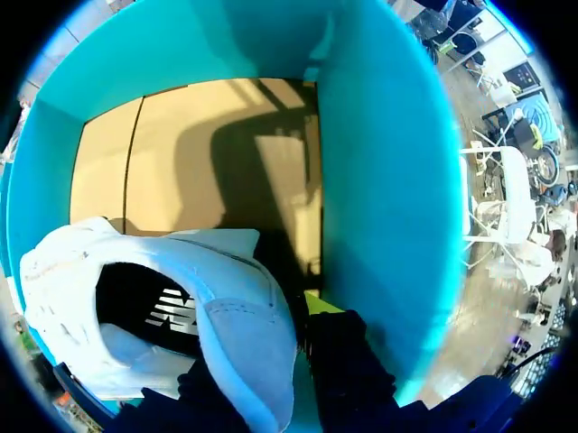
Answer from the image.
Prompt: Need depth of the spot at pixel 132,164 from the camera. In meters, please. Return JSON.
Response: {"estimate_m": 0.153}

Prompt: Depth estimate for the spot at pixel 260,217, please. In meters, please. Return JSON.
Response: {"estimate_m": 0.166}

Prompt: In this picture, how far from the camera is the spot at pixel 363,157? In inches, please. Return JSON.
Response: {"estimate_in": 3.8}

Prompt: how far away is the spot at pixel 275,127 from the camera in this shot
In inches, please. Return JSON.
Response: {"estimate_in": 6.6}

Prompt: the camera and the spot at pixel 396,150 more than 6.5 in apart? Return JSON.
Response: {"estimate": false}

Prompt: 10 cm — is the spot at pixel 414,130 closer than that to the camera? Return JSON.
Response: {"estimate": true}

